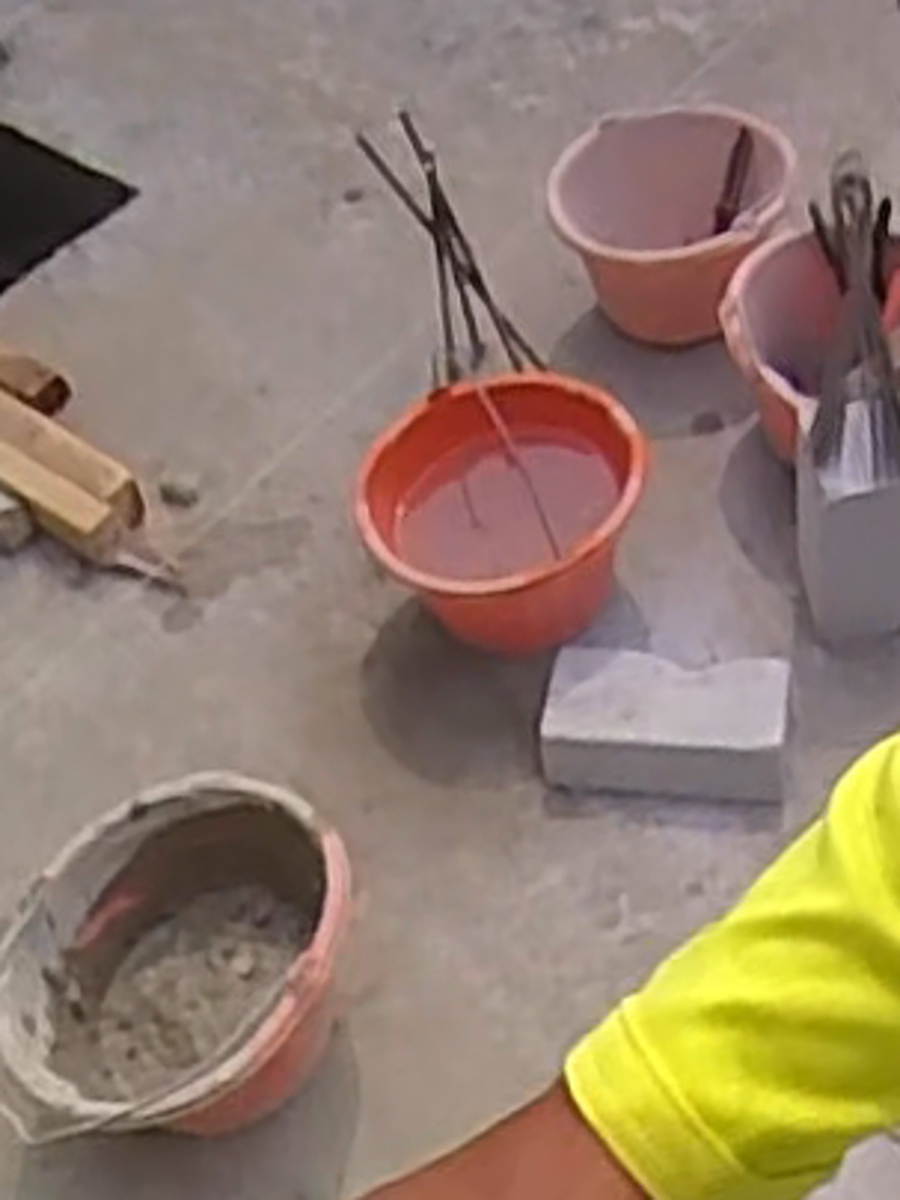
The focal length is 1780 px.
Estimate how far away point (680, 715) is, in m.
1.445
